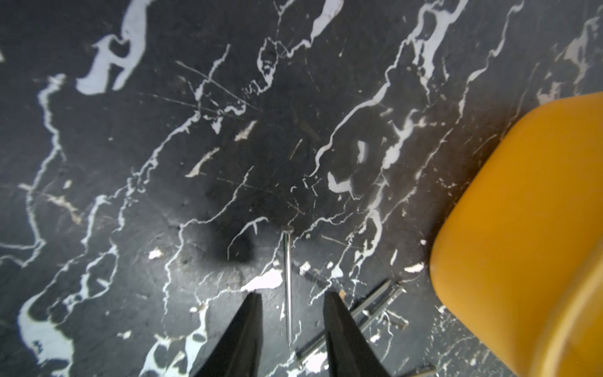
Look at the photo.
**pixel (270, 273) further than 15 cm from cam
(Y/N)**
N

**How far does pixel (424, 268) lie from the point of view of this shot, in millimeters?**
around 139 mm

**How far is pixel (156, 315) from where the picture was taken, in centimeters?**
around 10.2 cm

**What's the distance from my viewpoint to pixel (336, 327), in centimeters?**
around 7.9 cm

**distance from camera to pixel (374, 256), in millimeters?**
around 126 mm

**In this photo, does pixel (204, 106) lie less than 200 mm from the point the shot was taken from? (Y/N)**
Y

